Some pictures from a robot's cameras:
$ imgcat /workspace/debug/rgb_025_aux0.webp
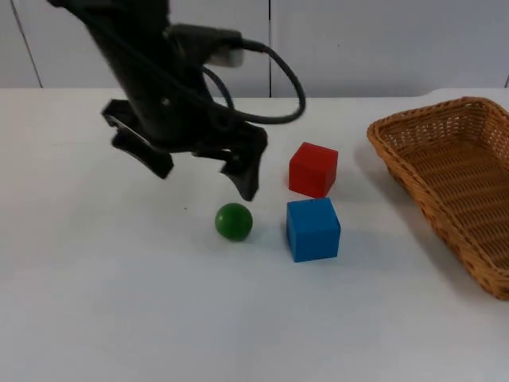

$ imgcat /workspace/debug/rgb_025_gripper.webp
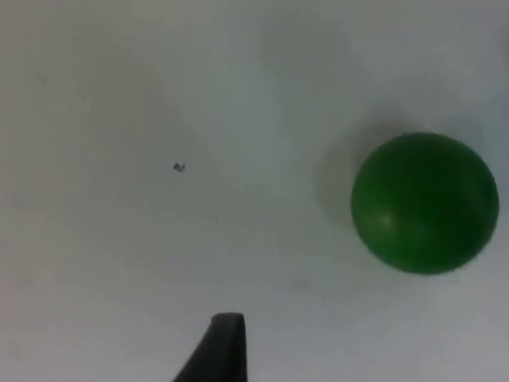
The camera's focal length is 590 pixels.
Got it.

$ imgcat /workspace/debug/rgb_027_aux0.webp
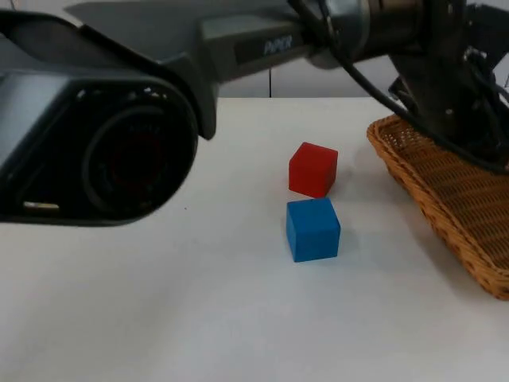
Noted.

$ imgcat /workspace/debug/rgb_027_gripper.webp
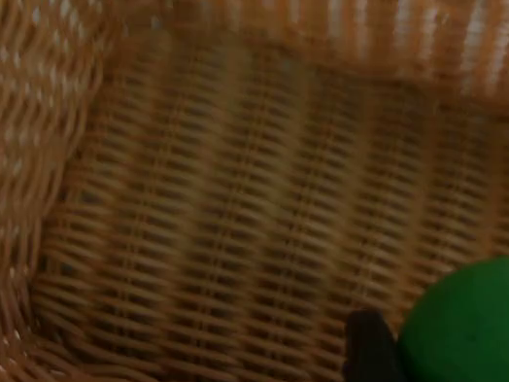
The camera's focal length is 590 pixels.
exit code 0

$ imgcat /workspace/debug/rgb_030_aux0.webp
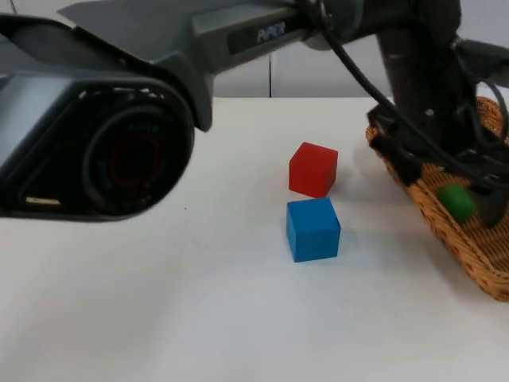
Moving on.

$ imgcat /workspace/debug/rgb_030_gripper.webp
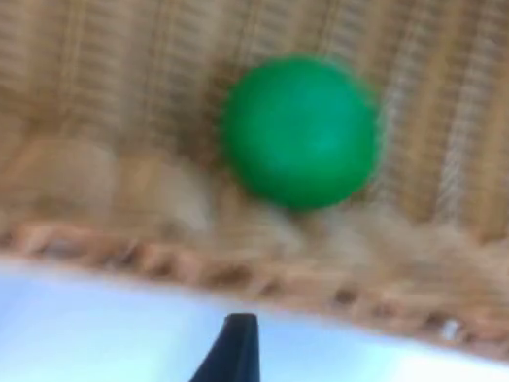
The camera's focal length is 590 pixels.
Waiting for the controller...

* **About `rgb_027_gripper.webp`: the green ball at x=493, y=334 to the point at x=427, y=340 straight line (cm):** 1.2
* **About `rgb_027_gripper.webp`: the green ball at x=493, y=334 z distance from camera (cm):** 9.4
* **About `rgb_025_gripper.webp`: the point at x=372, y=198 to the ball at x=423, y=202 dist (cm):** 1.6
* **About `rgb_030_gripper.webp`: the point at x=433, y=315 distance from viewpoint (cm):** 14.4
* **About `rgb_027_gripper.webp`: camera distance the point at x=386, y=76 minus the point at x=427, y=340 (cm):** 12.4
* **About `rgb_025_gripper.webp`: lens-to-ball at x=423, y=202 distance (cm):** 17.0
